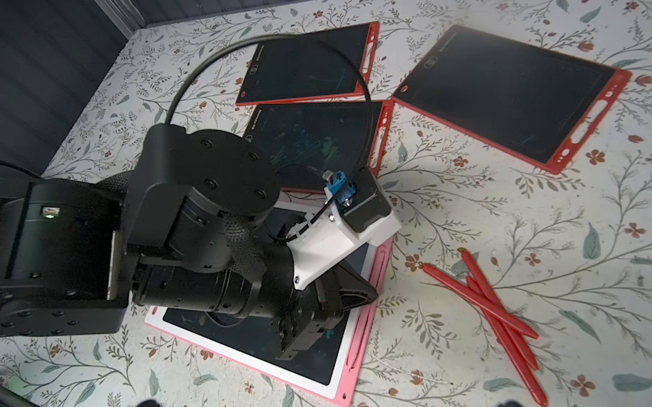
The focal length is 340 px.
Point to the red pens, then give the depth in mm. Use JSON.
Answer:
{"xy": [490, 319], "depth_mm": 291}

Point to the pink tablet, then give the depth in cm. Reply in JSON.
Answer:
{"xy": [350, 349], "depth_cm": 32.1}

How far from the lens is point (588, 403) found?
0.806 ft

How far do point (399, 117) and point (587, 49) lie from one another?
225mm

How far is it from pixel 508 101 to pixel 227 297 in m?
0.37

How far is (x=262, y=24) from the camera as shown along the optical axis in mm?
662

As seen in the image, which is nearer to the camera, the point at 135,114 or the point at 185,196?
the point at 185,196

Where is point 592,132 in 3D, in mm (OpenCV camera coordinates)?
(279, -68, 350)

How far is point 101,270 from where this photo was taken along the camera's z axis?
7.67 inches

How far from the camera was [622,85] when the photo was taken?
0.36 m

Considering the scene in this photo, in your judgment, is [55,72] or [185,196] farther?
[55,72]

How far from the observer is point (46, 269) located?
0.562ft

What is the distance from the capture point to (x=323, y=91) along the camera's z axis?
514mm

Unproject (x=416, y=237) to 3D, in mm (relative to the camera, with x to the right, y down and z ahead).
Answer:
(98, 35, 358)

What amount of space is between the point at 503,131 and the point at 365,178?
23.3 cm

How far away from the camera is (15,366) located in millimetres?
455

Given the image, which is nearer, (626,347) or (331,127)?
(626,347)

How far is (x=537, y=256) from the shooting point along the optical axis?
1.016 feet

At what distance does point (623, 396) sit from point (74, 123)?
980mm
